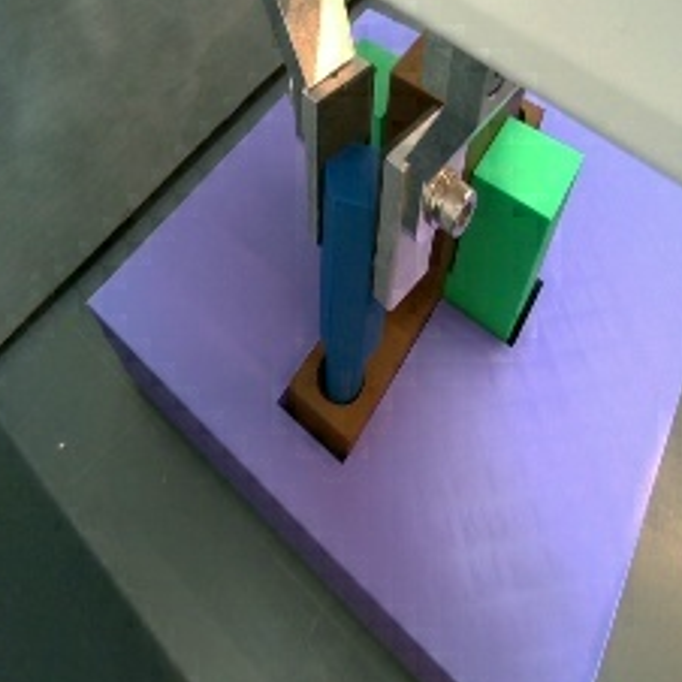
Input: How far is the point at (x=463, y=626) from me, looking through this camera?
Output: Around 157 millimeters.
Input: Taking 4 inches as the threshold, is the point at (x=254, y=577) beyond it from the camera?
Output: Yes.
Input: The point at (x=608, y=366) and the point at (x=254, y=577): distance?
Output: About 169 millimeters apart.
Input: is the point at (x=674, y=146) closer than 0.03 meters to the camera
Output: No.
